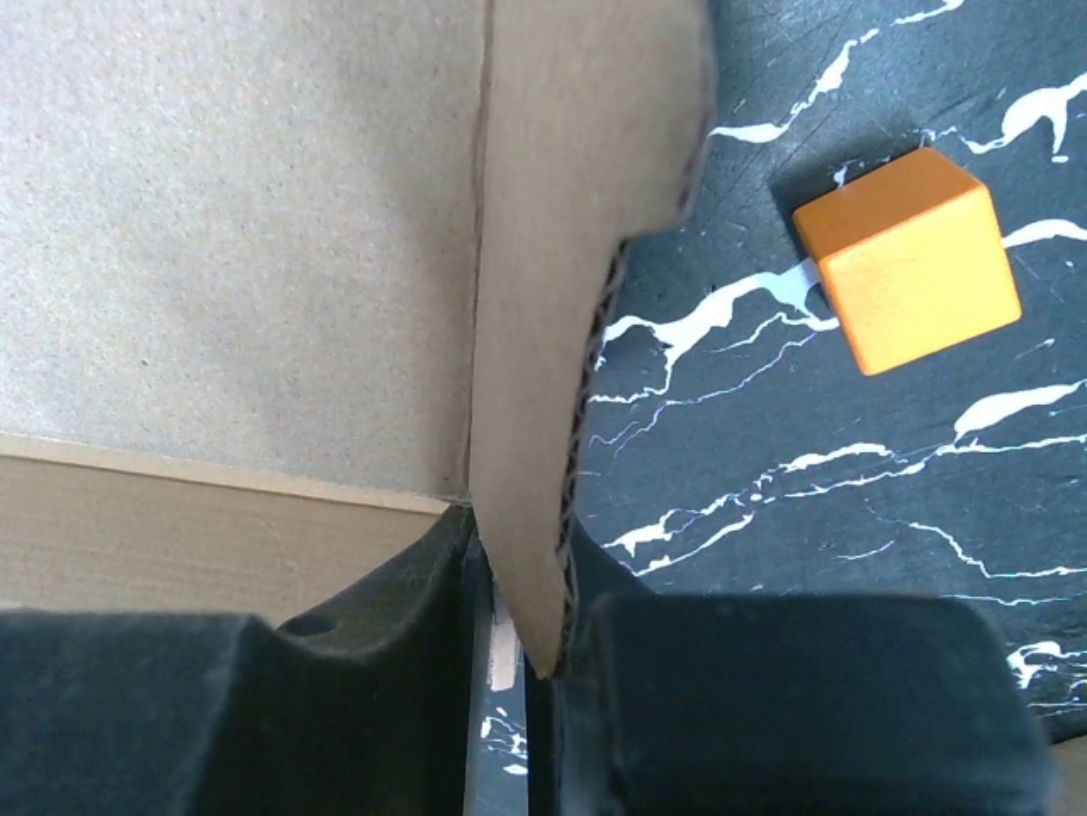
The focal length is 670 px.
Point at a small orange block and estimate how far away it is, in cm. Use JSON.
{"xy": [904, 242], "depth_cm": 11.6}
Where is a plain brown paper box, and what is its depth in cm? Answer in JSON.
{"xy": [315, 237], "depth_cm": 15.2}
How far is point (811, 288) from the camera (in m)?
0.152
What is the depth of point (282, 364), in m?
0.169
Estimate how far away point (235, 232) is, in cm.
15.4
